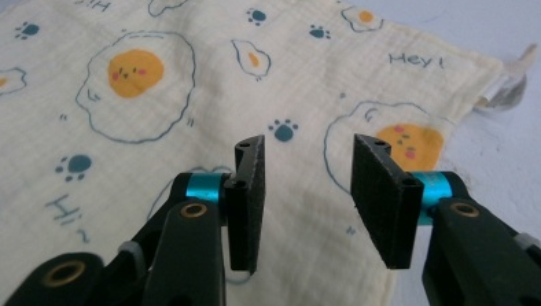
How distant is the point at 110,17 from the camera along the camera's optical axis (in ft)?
0.688

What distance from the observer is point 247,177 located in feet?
0.261

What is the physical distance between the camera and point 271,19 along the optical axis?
0.210 m

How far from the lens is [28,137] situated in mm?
160

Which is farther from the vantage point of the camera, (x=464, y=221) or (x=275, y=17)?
(x=275, y=17)

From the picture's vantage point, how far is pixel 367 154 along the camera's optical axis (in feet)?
0.308

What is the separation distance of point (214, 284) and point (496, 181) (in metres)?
0.160

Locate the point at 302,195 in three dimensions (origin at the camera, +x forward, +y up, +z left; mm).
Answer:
(145, -21, -16)

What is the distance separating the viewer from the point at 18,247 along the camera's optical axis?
13.2cm

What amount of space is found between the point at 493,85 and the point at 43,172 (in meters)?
0.261

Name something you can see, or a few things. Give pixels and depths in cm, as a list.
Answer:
- cloth (158, 74): 18.3 cm
- white tag (504, 88): 18.1 cm

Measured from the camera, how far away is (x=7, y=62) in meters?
0.187

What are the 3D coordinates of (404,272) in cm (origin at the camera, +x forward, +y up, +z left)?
(12.7, -5.2, -5.8)

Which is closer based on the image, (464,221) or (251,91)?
(464,221)

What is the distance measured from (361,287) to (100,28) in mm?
224

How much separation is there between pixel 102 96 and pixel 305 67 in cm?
12.2

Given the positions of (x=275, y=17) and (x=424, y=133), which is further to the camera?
(x=275, y=17)

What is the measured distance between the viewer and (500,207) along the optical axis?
142mm
